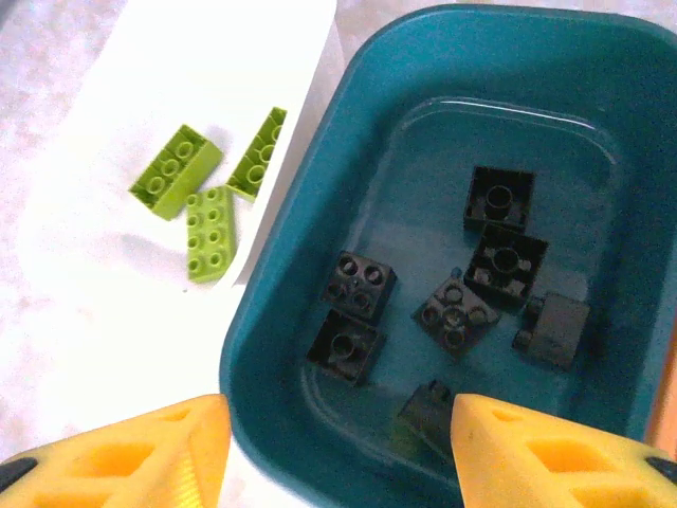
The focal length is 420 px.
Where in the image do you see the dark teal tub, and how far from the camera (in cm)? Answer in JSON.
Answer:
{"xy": [266, 359], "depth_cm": 21.4}

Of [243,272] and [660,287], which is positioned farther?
[243,272]

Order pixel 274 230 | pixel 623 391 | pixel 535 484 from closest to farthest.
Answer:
pixel 535 484 → pixel 623 391 → pixel 274 230

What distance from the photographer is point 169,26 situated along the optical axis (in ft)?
1.038

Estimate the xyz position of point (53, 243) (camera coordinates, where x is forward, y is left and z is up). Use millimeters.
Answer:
(265, 184, 9)

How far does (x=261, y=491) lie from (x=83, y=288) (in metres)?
0.154

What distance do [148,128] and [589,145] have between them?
308 millimetres

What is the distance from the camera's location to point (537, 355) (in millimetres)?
184

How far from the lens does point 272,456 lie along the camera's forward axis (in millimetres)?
174

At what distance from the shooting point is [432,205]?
0.824 ft

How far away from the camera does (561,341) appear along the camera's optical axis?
0.183m

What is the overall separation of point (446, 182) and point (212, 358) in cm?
18.4

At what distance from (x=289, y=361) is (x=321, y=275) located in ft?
0.171

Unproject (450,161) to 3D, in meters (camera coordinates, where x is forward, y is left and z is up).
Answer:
(0.256, -0.069, 0.060)

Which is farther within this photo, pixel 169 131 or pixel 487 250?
pixel 169 131

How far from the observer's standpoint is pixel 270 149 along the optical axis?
27.5 centimetres

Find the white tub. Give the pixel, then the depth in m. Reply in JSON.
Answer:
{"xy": [127, 307], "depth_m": 0.228}

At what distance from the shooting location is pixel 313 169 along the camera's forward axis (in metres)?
0.212

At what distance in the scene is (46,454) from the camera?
65mm
